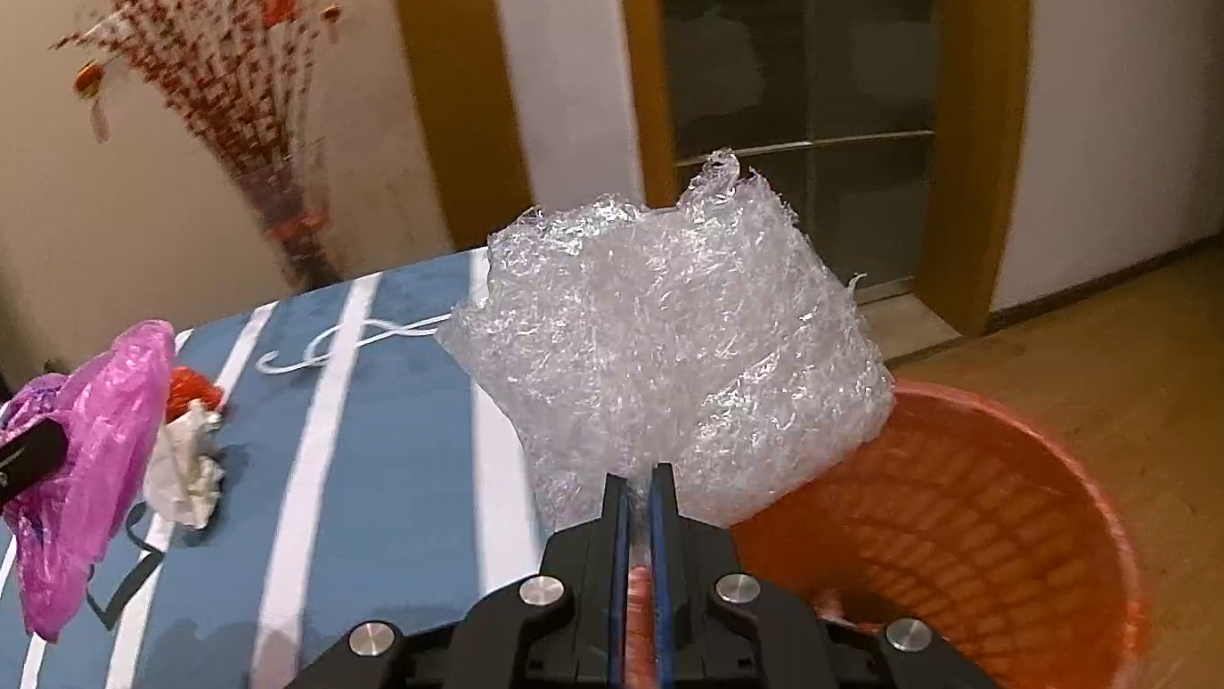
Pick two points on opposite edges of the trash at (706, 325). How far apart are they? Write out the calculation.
Real span ≈ 9.3 cm
Opposite edges: (518, 432), (820, 261)
Span in the image = √((820 − 518)² + (432 − 261)²) = 347 px
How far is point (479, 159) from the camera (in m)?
0.855
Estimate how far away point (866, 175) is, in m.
1.403
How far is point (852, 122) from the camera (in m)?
1.303
